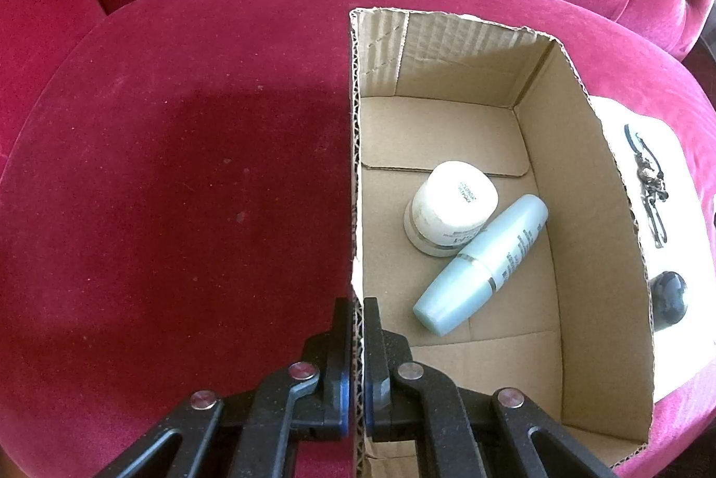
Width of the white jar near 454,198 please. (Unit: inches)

1.2

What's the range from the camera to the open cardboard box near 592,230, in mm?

122

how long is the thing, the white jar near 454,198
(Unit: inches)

1.8

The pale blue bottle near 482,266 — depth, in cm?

12.9

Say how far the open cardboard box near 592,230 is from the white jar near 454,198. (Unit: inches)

2.9

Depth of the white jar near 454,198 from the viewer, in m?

0.127

